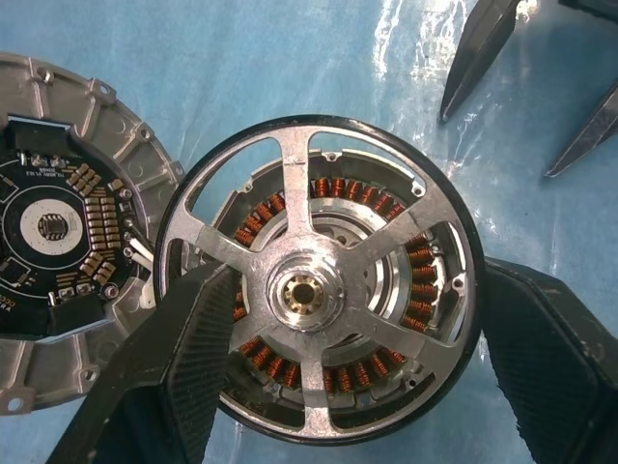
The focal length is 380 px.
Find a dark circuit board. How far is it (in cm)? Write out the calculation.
Pixel: (53, 237)
Edges: (67, 134), (67, 328)
Size in the image = 328 - 134 = 194 px
Real size: about 5.6 cm
Depth = focal length * real size / size in the image = 380 * 5.6 / 194 = 11.0 cm
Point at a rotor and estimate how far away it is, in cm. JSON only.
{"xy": [309, 289], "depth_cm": 8.9}
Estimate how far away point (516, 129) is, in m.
0.165
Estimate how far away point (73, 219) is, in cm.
11.0
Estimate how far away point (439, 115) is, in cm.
17.4
